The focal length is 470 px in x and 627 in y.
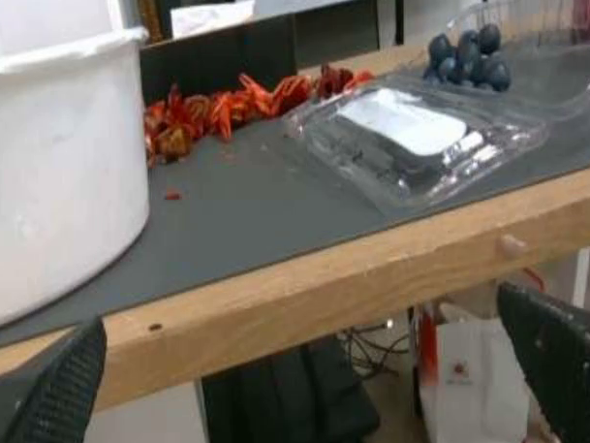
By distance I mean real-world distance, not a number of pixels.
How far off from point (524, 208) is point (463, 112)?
8.4 centimetres

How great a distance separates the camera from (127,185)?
261 mm

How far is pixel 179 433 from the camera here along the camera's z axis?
98.7 cm

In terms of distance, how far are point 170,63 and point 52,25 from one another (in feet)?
0.734

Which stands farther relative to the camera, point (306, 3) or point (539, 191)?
point (306, 3)

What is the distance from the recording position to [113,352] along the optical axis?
199 millimetres

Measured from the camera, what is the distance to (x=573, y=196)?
0.851ft

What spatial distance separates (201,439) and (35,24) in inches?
27.07

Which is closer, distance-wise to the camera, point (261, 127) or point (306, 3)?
point (261, 127)

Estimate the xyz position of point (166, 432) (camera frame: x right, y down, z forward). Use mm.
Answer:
(-279, 343, 978)

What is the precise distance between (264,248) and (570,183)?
171 mm

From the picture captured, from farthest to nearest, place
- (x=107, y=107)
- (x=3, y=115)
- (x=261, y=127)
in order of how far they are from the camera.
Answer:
(x=261, y=127) → (x=107, y=107) → (x=3, y=115)

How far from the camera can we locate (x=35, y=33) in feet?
2.375

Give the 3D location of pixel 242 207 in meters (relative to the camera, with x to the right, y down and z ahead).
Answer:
(-0.035, -0.006, 0.313)

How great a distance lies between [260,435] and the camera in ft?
3.977

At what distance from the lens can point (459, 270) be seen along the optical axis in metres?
0.242

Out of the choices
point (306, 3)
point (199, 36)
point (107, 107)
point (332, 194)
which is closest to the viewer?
point (107, 107)

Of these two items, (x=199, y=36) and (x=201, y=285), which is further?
(x=199, y=36)

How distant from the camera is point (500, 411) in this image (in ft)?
3.665

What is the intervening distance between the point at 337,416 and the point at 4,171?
113.8cm

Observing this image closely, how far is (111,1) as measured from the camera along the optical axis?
745 mm

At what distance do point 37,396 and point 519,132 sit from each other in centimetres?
28.5

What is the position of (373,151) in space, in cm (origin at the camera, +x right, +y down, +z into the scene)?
(5.3, -3.5, 33.0)
